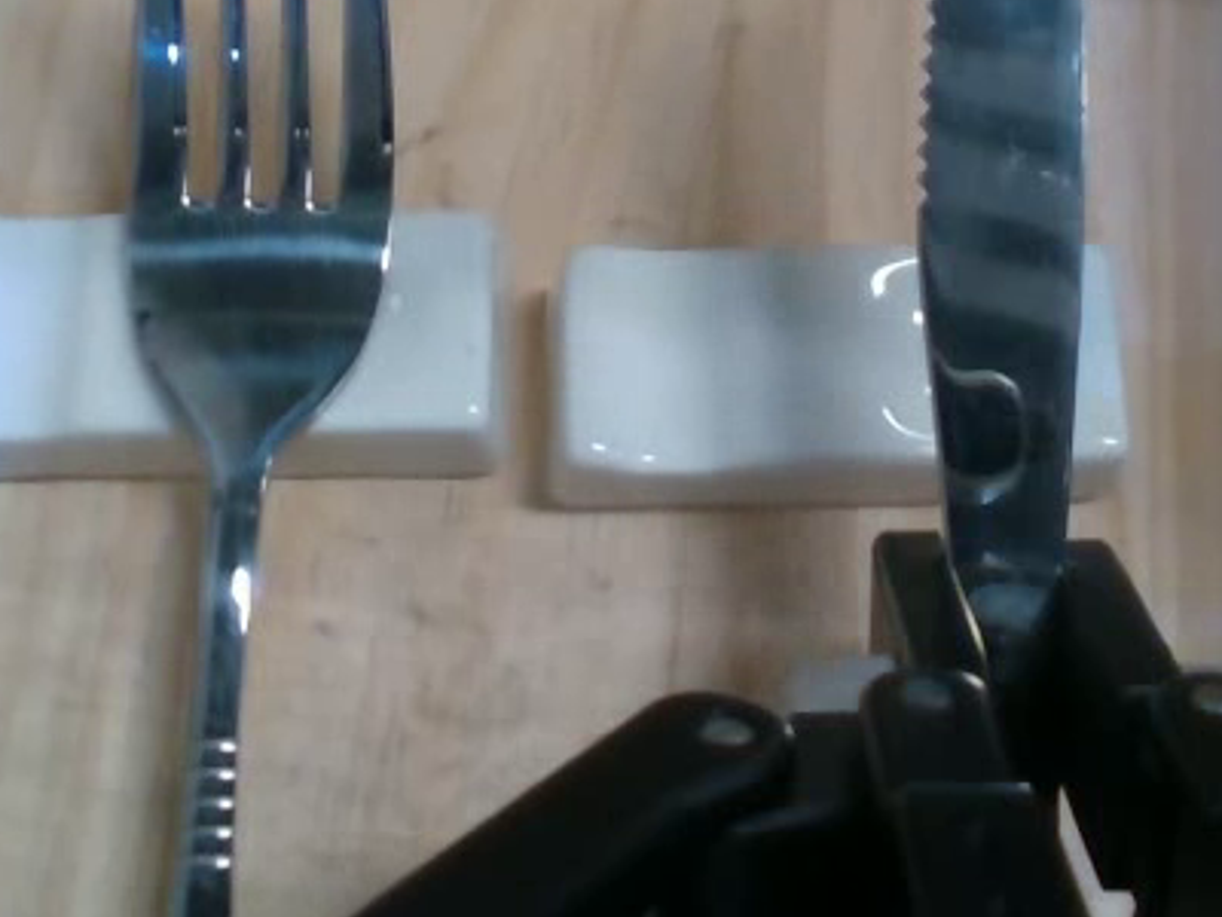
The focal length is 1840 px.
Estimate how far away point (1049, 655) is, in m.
0.17
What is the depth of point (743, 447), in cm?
24.0
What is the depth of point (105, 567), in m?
0.24
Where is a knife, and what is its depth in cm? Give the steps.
Position in the image: (1006, 44)
Edges: (924, 146), (1082, 146)
Size in pixels = 1082 - 924 = 158 px
Physical size ≈ 1.4 cm
Depth = focal length · physical size / size in pixels = 1840 · 1.4 / 158 = 16.3 cm
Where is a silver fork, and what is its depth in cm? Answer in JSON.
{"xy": [252, 294], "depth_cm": 23.6}
